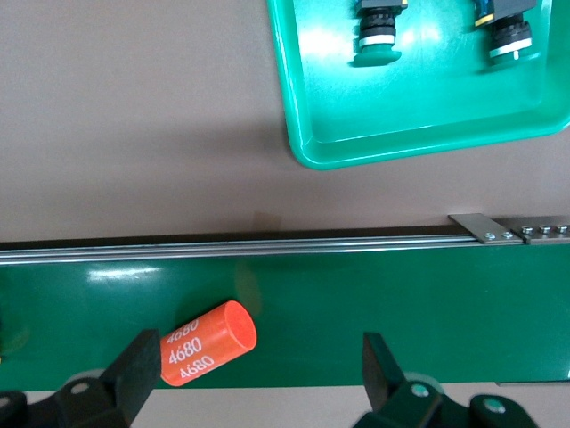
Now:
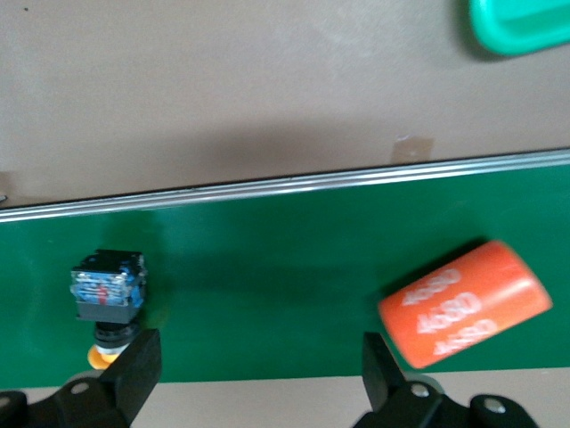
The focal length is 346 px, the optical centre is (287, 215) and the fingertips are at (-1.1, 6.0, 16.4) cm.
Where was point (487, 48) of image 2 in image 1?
[303, 164]
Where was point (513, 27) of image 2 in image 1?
[321, 150]
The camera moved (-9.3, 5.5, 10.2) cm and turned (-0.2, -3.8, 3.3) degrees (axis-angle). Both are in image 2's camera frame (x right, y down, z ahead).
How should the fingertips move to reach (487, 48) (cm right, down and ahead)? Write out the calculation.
Same point in image 1: (303, 164)
Lens distortion: small
With the camera's turn undone = (303, 164) rotated by (0.2, 3.8, -3.3) degrees = (323, 161)
Parallax in x = 323 − 487 = -164 px
Pixels from centre = 323 − 287 = 36 px
Depth = (focal length × move right − pixels from centre × move ahead) ÷ parallax = (346 × (-9.3) − 36 × 10.2) ÷ (-164) = (-3217.8 − 367.2) ÷ (-164) = -3585 ÷ (-164) = 21.9 cm
Right of the camera ≈ 12.9 cm
Down from the camera ≈ -10.7 cm
From the fingertips = (right, down, depth) − fingertips = (12.9, -10.7, 21.9) − (-1.1, 6.0, 16.4) = (14.0, -16.7, 5.5) cm
Between the fingers? no
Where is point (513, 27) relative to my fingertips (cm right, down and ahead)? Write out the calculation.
Same point in image 1: (321, 150)
Lens distortion: small
With the camera's turn undone = (321, 150) rotated by (0.2, 3.8, -3.3) degrees = (340, 146)
Parallax in x = 340 − 513 = -173 px
Pixels from centre = 340 − 287 = 53 px
Depth = (focal length × move right − pixels from centre × move ahead) ÷ parallax = (346 × (-9.3) − 53 × 10.2) ÷ (-173) = (-3217.8 − 540.6) ÷ (-173) = -3758.4 ÷ (-173) = 21.7 cm
Right of the camera ≈ 14.4 cm
Down from the camera ≈ -12.0 cm
From the fingertips = (right, down, depth) − fingertips = (14.4, -12.0, 21.7) − (-1.1, 6.0, 16.4) = (15.5, -18.0, 5.3) cm
Between the fingers? no
